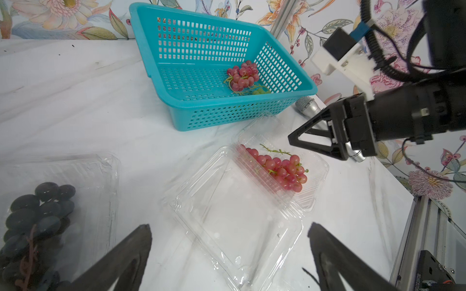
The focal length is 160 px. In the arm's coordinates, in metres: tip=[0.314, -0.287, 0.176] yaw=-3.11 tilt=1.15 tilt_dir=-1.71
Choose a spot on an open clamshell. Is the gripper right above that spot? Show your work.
Open clamshell: pixel (239, 221)
Where the gripper would land: (189, 257)
Offset right in the picture ≈ 0.072 m
Offset up in the picture ≈ 0.047 m
Picture right, in the arm's axes = (cos(yaw), sin(yaw)) = (cos(-3.11), sin(-3.11)) = (-1.000, -0.032)
Picture up, in the arm's axes = (-sin(yaw), cos(yaw)) = (0.032, -1.000)
Move = offset right * picture right + offset up * picture up = 0.072 * (-1.000, -0.032) + 0.047 * (0.032, -1.000) = (-0.070, -0.049) m
New position = tip + move = (0.314, -0.287) + (-0.070, -0.049) = (0.244, -0.336) m
Length of the move = sqrt((-0.070)^2 + (-0.049)^2) = 0.085 m
Lined up (within 0.02 m)? 0.085 >= 0.02, so no
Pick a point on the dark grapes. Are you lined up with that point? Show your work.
Dark grapes: pixel (38, 209)
Where the gripper would land: (189, 257)
Offset right in the picture ≈ -0.162 m
Offset up in the picture ≈ 0.033 m
Picture right, in the arm's axes = (cos(yaw), sin(yaw)) = (cos(-3.11), sin(-3.11)) = (-1.000, -0.032)
Picture up, in the arm's axes = (-sin(yaw), cos(yaw)) = (0.032, -1.000)
Move = offset right * picture right + offset up * picture up = -0.162 * (-1.000, -0.032) + 0.033 * (0.032, -1.000) = (0.163, -0.028) m
New position = tip + move = (0.314, -0.287) + (0.163, -0.028) = (0.477, -0.315) m
Length of the move = sqrt(0.163^2 + (-0.028)^2) = 0.165 m
Lined up (within 0.02 m)? 0.165 >= 0.02, so no
